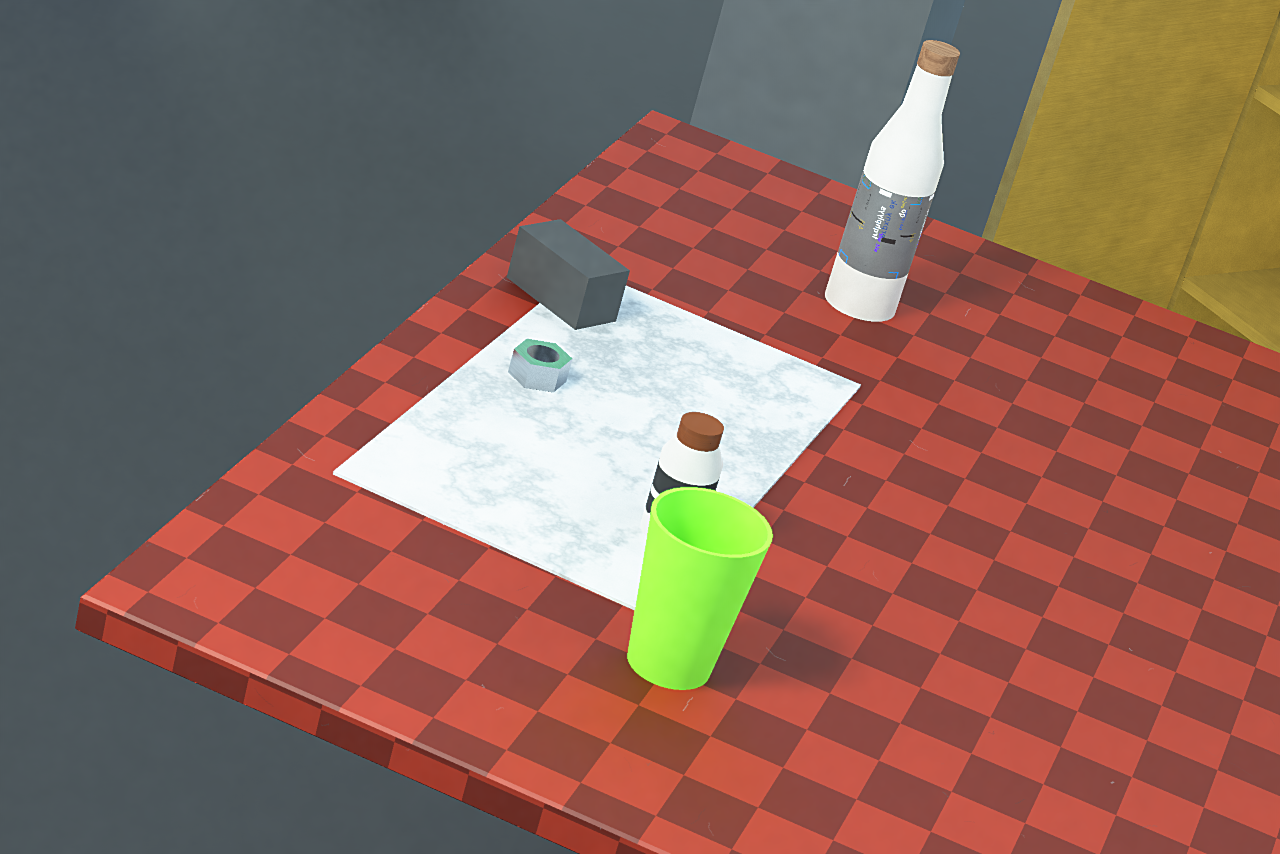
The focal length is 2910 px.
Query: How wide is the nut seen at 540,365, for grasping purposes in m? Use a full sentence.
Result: The true width of the nut seen at 540,365 is 0.04 m.
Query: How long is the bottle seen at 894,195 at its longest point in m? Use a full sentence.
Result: The longest visible dimension of the bottle seen at 894,195 is 0.24 m.
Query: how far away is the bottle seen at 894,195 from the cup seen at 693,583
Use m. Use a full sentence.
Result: A string stretched from the cup seen at 693,583 to the bottle seen at 894,195 would measure 0.61 m.
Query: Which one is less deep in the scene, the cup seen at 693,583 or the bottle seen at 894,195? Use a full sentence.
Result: Depth-wise, of the cup seen at 693,583 and the bottle seen at 894,195, the nearer is the cup.
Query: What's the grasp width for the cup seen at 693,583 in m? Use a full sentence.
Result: Edge to edge, the cup seen at 693,583 spans 0.07 m.
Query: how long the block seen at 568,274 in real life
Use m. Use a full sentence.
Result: The overall length of the block seen at 568,274 works out to 0.10 m.
